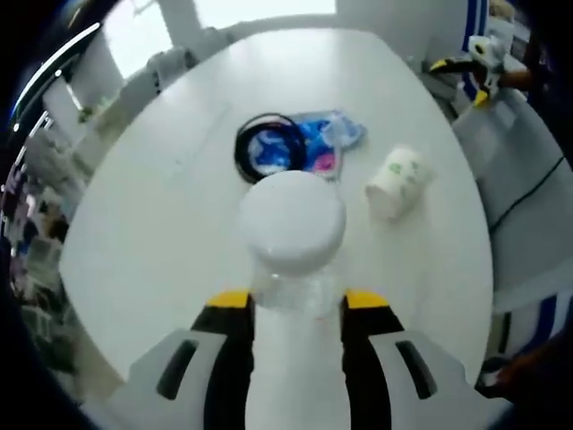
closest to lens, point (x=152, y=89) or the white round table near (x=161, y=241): the white round table near (x=161, y=241)
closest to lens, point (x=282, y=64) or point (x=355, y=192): point (x=355, y=192)
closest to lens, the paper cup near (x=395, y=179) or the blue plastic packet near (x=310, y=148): the paper cup
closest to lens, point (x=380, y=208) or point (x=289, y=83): point (x=380, y=208)
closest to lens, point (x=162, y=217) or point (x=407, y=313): point (x=407, y=313)
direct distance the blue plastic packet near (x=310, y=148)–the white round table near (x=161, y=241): 0.275m
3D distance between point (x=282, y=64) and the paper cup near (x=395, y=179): 0.648m
